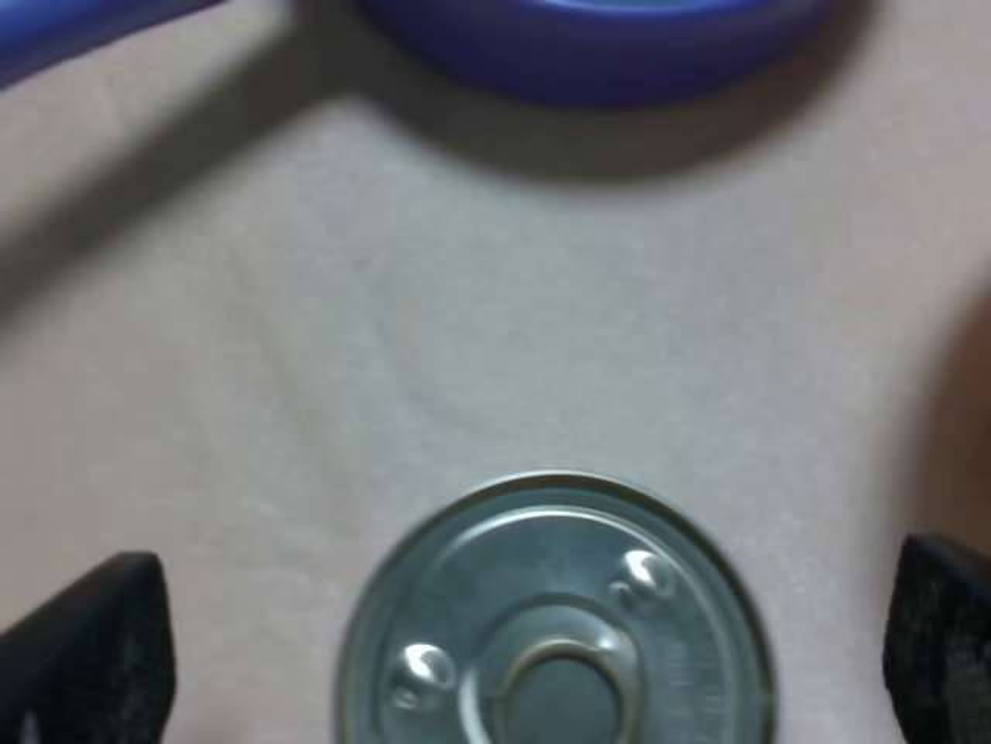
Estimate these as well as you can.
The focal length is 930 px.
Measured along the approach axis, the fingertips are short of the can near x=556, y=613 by 0.018 m.
